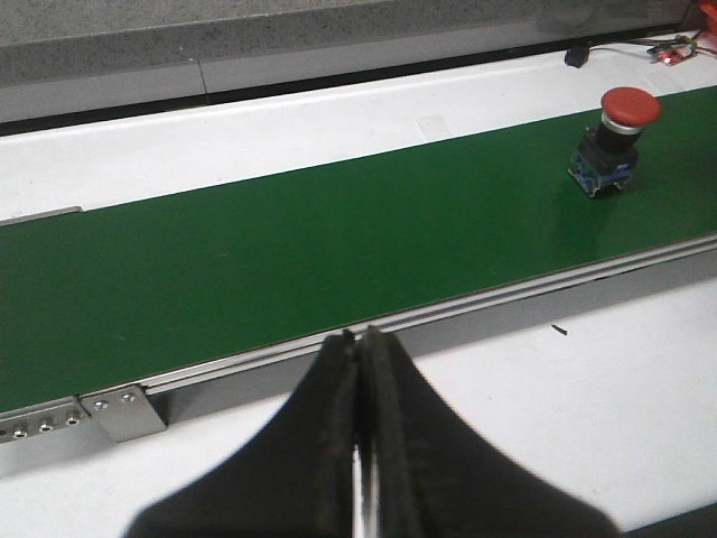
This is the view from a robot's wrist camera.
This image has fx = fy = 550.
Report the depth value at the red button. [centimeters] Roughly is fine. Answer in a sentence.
The red button lies at roughly 37 centimetres from the camera.
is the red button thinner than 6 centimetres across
yes
